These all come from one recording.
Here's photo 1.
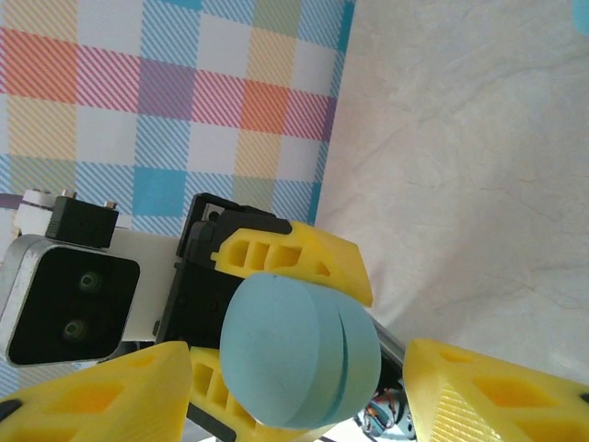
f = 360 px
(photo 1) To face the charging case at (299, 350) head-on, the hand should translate 0.0 in to the right and 0.1 in up.
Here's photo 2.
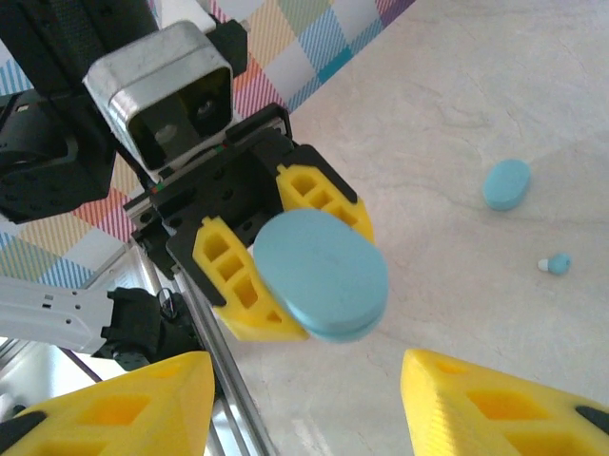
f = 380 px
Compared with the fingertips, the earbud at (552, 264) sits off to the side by 9.7 in to the right.
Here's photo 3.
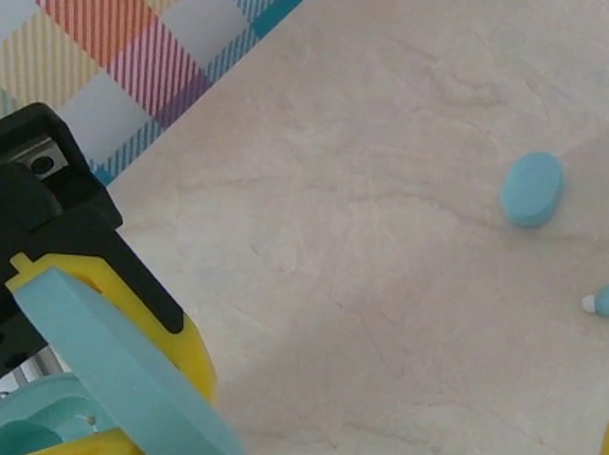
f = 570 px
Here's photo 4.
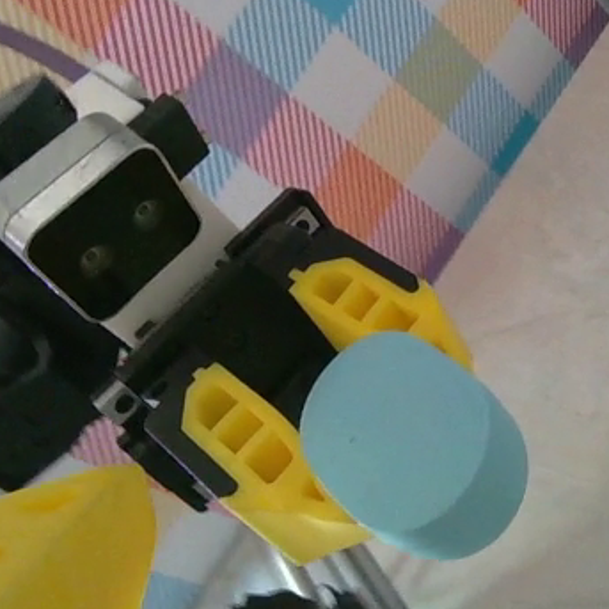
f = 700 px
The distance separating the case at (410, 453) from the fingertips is 2.1 in.
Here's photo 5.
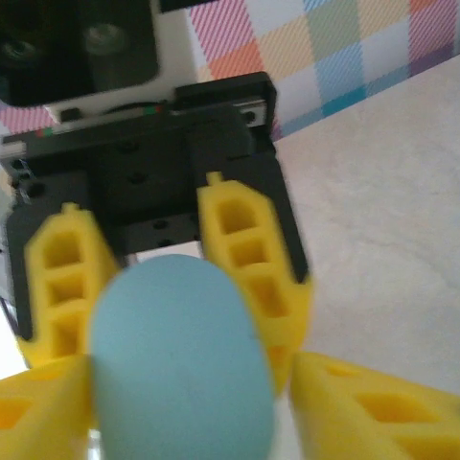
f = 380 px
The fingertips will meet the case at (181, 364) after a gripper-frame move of 0.1 in to the left, 0.3 in up and 0.2 in back.
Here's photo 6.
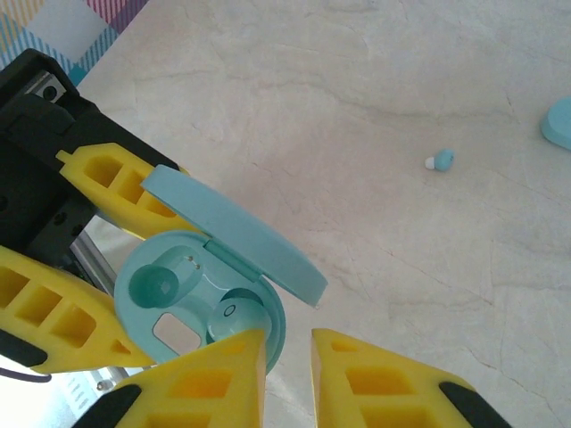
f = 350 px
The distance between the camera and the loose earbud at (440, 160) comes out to 13.6 in.
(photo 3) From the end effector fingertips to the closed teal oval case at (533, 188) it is 14.6 in.
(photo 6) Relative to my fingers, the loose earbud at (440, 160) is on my right.
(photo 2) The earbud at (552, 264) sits 14.5 in from the camera.
